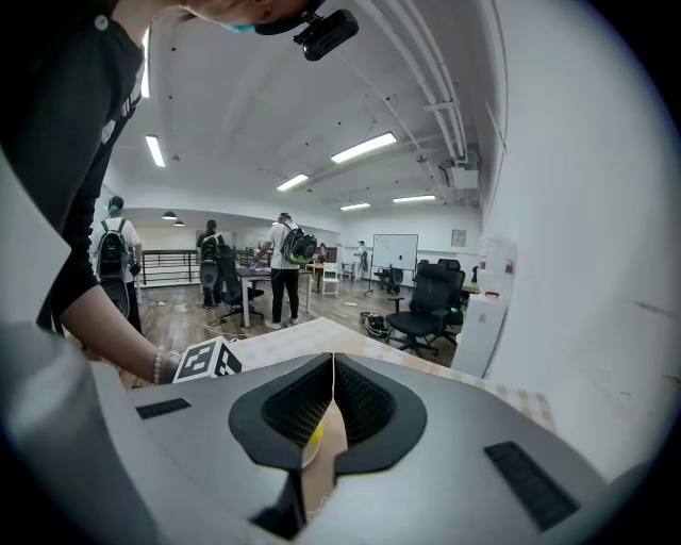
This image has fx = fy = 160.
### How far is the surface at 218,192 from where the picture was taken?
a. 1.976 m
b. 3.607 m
b.

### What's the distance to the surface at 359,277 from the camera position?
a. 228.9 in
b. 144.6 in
a.

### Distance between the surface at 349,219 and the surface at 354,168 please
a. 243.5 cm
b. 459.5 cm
a.

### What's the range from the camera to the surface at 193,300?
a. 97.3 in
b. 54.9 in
a.

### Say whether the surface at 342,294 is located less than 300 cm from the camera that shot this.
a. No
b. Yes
a.

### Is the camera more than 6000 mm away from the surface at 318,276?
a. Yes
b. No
b.

